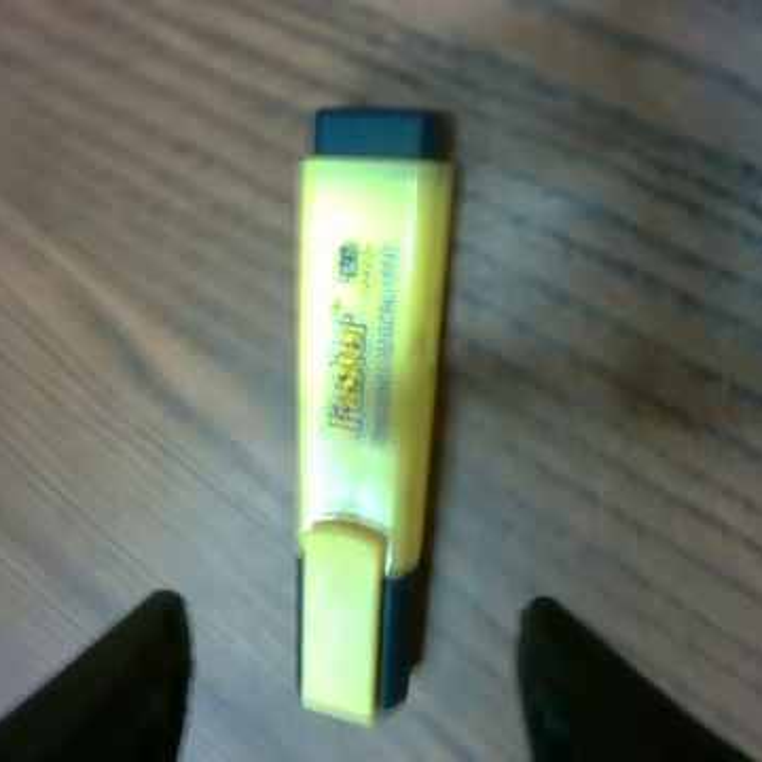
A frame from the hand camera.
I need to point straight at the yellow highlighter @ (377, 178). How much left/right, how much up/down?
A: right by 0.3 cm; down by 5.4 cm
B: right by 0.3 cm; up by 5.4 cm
B

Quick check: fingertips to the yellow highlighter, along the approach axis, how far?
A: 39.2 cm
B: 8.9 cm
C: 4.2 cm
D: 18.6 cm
C

